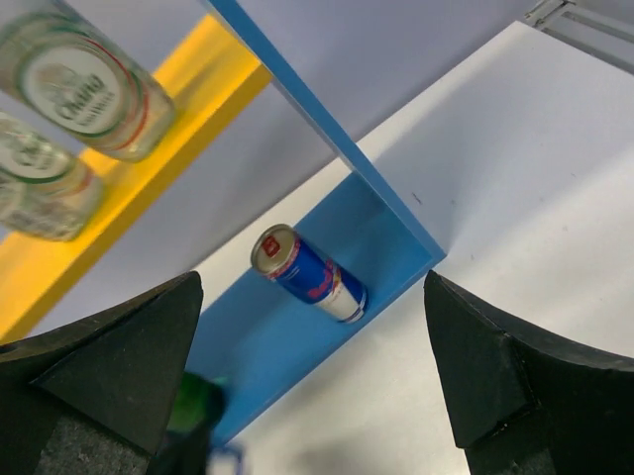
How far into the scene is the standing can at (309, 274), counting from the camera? About 34.9 centimetres.
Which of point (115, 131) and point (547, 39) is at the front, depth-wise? Point (115, 131).
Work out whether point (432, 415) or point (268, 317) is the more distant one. Point (268, 317).
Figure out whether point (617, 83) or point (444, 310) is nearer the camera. Point (444, 310).
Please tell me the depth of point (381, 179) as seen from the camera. About 31.9 centimetres.
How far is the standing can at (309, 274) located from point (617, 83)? About 37.0 centimetres.
